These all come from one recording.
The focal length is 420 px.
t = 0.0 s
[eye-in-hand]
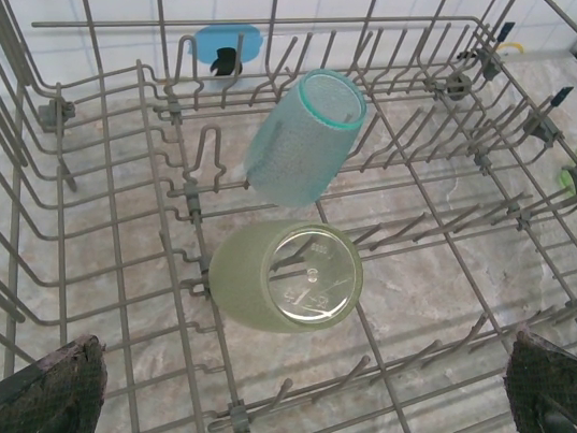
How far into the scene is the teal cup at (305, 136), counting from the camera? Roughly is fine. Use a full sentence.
Along the camera's viewing axis, the teal cup at (305, 136) is 30 centimeters out.
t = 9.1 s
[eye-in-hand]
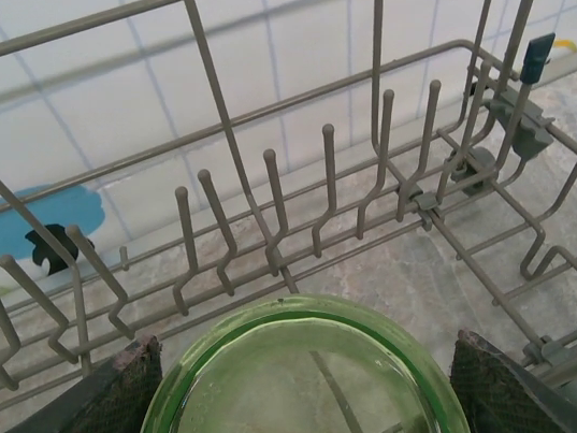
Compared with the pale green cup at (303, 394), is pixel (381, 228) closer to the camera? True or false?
false
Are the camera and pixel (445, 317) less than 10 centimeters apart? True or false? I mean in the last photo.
false
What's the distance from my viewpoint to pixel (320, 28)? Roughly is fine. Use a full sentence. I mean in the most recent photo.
The estimated depth of pixel (320, 28) from the camera is 28 centimeters.
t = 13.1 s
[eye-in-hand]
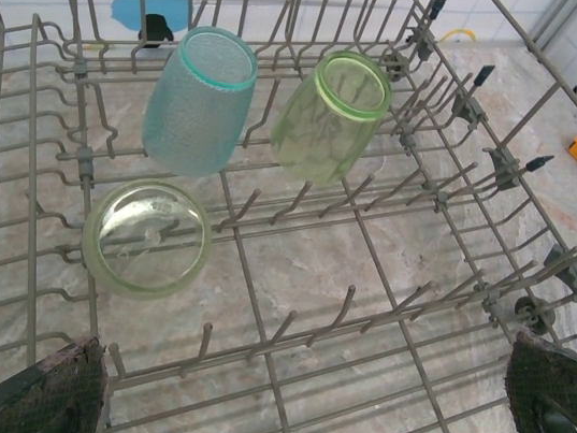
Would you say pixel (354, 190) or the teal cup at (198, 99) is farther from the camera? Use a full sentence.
Between pixel (354, 190) and the teal cup at (198, 99), the object deeper in the scene is pixel (354, 190).
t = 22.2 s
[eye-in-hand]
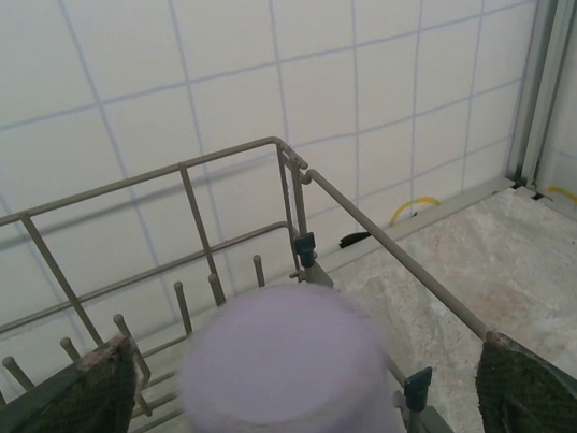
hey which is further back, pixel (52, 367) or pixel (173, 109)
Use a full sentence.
For pixel (52, 367) versus pixel (173, 109), the deeper object is pixel (52, 367).
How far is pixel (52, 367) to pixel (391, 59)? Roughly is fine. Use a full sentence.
The actual distance between pixel (52, 367) and pixel (391, 59) is close to 40 centimeters.
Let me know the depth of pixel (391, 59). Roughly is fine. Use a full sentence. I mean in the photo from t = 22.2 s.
Along the camera's viewing axis, pixel (391, 59) is 37 centimeters out.
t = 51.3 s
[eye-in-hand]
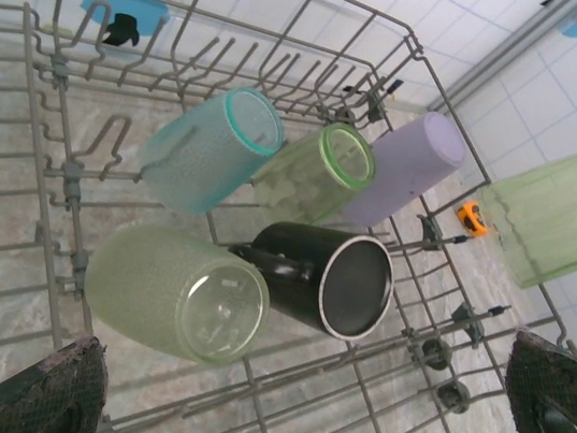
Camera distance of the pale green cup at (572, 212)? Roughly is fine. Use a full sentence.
The z-distance from the camera to the pale green cup at (572, 212) is 29 centimeters.
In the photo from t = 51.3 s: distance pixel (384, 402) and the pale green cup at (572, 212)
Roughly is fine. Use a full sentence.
distance from pixel (384, 402) to the pale green cup at (572, 212) is roughly 26 centimeters
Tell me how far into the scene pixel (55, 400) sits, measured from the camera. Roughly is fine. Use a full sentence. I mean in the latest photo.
The range from the camera to pixel (55, 400) is 8 centimeters.
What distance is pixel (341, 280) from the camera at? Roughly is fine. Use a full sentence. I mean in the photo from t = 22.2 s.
Pixel (341, 280) has a depth from the camera of 39 centimeters.
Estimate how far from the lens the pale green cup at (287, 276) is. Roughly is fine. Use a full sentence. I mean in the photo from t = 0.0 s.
The picture puts the pale green cup at (287, 276) at a depth of 22 centimeters.
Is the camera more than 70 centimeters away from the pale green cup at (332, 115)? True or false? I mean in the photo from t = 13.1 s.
false
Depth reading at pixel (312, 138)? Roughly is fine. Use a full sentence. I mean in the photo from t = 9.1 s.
Pixel (312, 138) has a depth from the camera of 34 centimeters.
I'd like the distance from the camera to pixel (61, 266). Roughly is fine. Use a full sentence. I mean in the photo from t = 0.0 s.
In camera coordinates, pixel (61, 266) has a depth of 33 centimeters.
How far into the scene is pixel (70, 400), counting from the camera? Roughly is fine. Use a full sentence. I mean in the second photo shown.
The distance between the camera and pixel (70, 400) comes out to 6 centimeters.
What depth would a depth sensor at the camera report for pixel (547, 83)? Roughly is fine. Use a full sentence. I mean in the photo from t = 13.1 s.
From the lens, pixel (547, 83) is about 62 centimeters away.
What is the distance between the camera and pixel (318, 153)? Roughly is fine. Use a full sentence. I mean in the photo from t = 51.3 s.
The depth of pixel (318, 153) is 35 centimeters.
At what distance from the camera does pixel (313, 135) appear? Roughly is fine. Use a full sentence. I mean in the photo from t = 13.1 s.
The distance between the lens and pixel (313, 135) is 33 centimeters.
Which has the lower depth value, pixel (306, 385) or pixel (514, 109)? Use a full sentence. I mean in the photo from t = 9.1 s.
Looking at pixel (306, 385) and pixel (514, 109), the camera sits closer to pixel (306, 385).
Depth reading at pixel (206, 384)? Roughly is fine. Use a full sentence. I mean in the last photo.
The z-distance from the camera to pixel (206, 384) is 34 centimeters.
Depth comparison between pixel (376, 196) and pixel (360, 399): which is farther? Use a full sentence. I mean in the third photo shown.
Depth comparison of pixel (376, 196) and pixel (360, 399): the farther is pixel (376, 196).
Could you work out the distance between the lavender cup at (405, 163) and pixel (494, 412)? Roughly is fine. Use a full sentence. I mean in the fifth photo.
Between the lavender cup at (405, 163) and pixel (494, 412), the distance is 34 centimeters.
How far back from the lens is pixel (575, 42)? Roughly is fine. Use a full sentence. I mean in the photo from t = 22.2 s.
From the look of it, pixel (575, 42) is 42 centimeters from the camera.
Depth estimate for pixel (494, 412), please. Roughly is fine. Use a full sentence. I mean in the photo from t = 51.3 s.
Pixel (494, 412) has a depth from the camera of 51 centimeters.
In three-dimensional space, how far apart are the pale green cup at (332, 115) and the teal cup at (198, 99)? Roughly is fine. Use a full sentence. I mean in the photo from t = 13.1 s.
Going straight from the pale green cup at (332, 115) to the teal cup at (198, 99) covers 10 centimeters.
